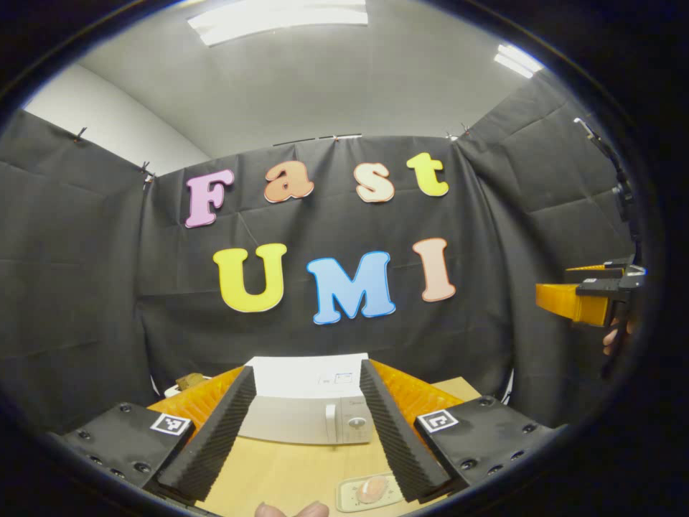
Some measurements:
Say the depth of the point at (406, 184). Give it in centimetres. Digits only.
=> 109.6
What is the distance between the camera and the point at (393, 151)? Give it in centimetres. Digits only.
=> 112.3
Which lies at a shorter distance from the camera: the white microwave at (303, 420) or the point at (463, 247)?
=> white microwave at (303, 420)
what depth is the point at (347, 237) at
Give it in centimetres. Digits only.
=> 104.1
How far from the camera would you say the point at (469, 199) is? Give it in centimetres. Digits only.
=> 108.6
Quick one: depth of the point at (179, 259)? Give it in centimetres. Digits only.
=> 94.6
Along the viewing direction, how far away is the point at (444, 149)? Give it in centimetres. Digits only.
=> 115.8
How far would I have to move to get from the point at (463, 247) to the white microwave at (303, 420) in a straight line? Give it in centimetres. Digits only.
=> 108.0
